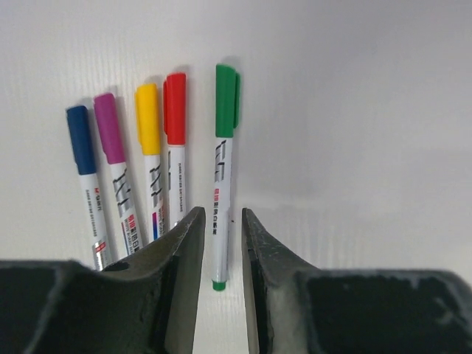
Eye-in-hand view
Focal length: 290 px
> Which direction, right or left, must x grow across the image so that the green cap seen at (226,75) gets a larger x than the yellow cap seen at (146,92)?
Right
> With x set to the green cap seen at (226,75)'s center column, would img[:, :x] contain the yellow cap seen at (146,92)'s center?
Yes
